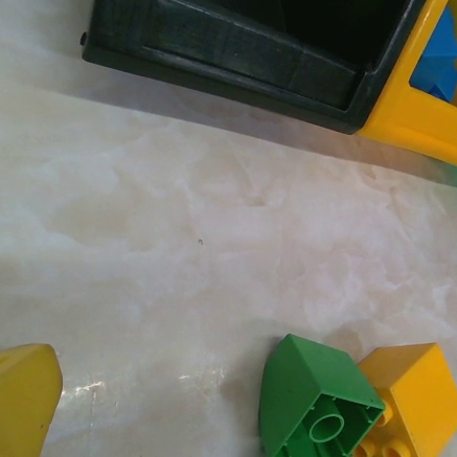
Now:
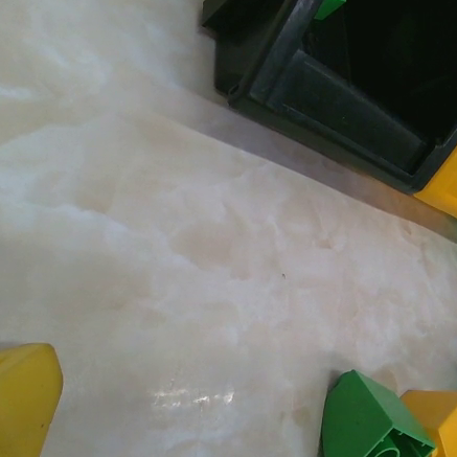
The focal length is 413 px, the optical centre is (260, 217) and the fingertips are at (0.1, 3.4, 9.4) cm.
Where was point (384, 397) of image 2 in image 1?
[323, 360]
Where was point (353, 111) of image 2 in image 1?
[246, 45]
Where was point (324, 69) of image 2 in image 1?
[193, 1]
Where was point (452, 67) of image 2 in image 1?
out of view
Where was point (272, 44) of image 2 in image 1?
out of view
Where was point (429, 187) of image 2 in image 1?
[371, 122]
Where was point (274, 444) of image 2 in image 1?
[195, 424]
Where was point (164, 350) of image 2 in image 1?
[40, 338]
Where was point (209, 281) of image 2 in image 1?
[99, 258]
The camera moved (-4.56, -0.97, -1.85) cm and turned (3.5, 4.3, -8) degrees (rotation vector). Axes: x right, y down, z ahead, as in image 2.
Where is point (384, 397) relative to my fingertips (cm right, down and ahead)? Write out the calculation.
Match in image 1: (323, 360)
Lens distortion: small
With the camera's turn undone = (323, 360) rotated by (-3.5, -4.3, 8) degrees = (270, 393)
Parallax in x = 270 − 384 = -114 px
Pixels from centre = 270 − 260 = 10 px
Depth = (focal length × move right − pixels from centre × move ahead) ÷ parallax = (413 × (-4.56) − 10 × (-1.85)) ÷ (-114) = (-1883.28 − (-18.5)) ÷ (-114) = -1864.78 ÷ (-114) = 16.4 cm
Right of the camera = (x − centre x) × depth ÷ focal length = (384 − 260) × 16.4 ÷ 413 = 4.9 cm
Down from the camera = (y − centre y) × depth ÷ focal length = (397 − 217) × 16.4 ÷ 413 = 7.1 cm
Offset = (right, down, depth) − fingertips = (4.9, 7.1, 16.4) − (0.1, 3.4, 9.4) = (4.8, 3.7, 7.0) cm
If I closed now, would that point be between the fingertips? no
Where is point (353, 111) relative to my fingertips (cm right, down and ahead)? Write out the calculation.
Match in image 1: (246, 45)
Lens distortion: small
With the camera's turn undone = (246, 45) rotated by (-3.5, -4.3, 8) degrees = (238, 71)
Parallax in x = 238 − 353 = -115 px
Pixels from centre = 238 − 260 = -22 px
Depth = (focal length × move right − pixels from centre × move ahead) ÷ parallax = (413 × (-4.56) − (-22) × (-1.85)) ÷ (-115) = (-1883.28 − 40.7) ÷ (-115) = -1923.98 ÷ (-115) = 16.7 cm
Right of the camera = (x − centre x) × depth ÷ focal length = (353 − 260) × 16.7 ÷ 413 = 3.8 cm
Down from the camera = (y − centre y) × depth ÷ focal length = (111 − 217) × 16.7 ÷ 413 = -4.3 cm
Offset = (right, down, depth) − fingertips = (3.8, -4.3, 16.7) − (0.1, 3.4, 9.4) = (3.7, -7.7, 7.3) cm
If I closed now, would that point be between the fingertips? no
